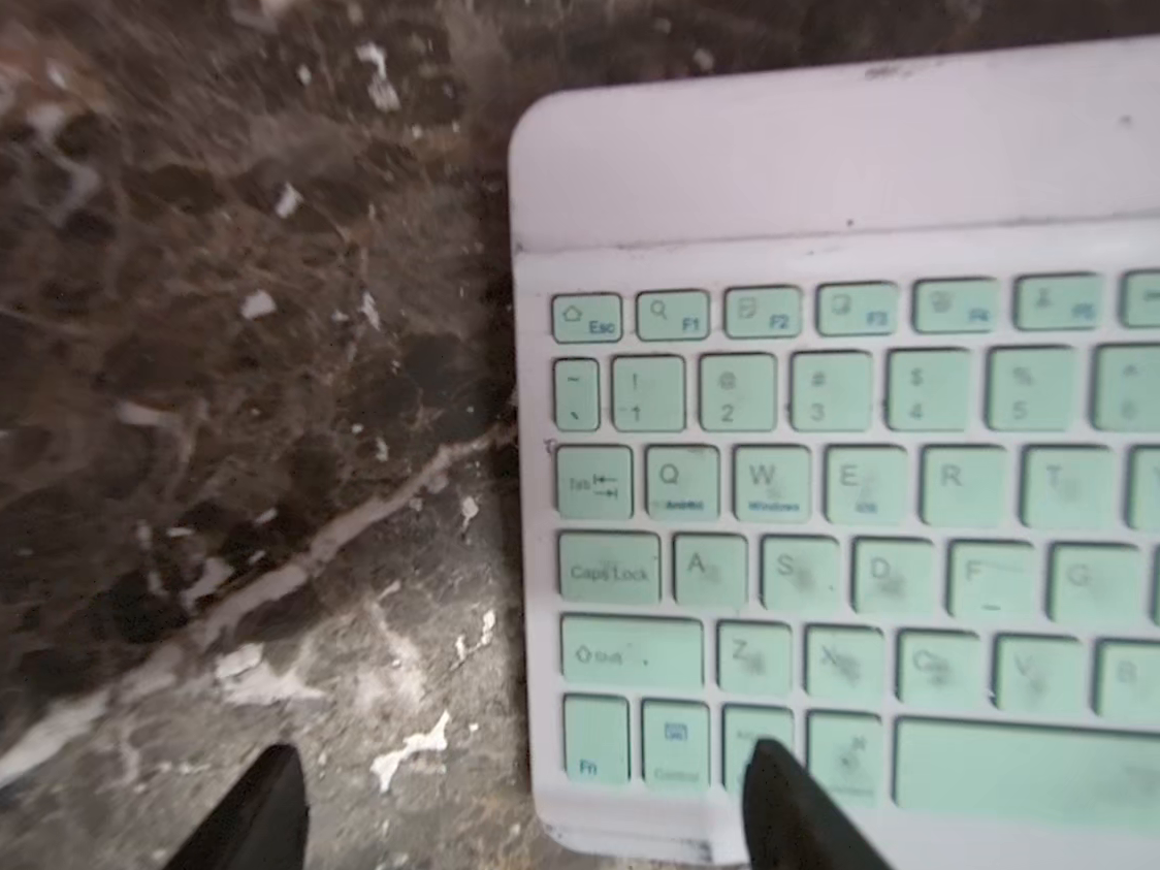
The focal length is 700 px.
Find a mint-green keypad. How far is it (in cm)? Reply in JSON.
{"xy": [1033, 380], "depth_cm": 12.4}
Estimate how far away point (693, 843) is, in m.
0.142
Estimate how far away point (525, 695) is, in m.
0.162
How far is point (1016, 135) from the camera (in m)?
0.120
